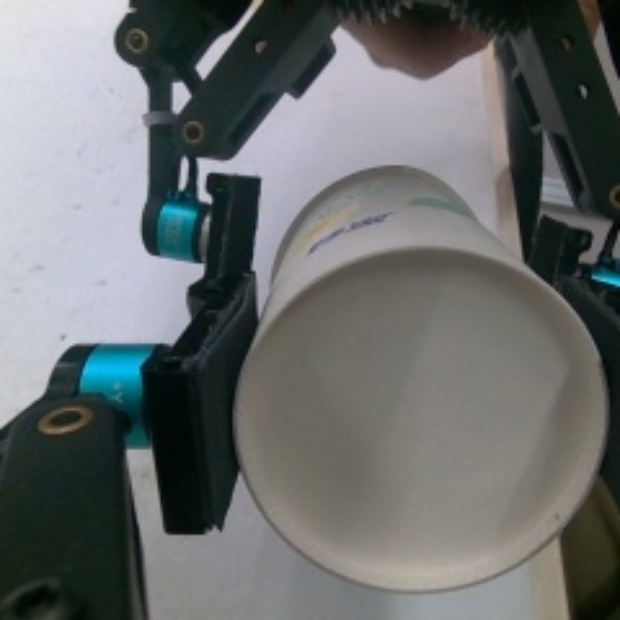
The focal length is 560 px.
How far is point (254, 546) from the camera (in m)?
0.201
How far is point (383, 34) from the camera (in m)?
0.165
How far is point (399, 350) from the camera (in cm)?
8.0
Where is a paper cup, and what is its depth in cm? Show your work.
Position in the image: (422, 399)
Edges: (274, 527), (530, 271)
Size in the image = sqrt((530 - 274)**2 + (527 - 271)**2) = 362 px
Real size ~ 5.4 cm
Distance = focal length * real size / size in the image = 560 * 5.4 / 362 = 8.4 cm
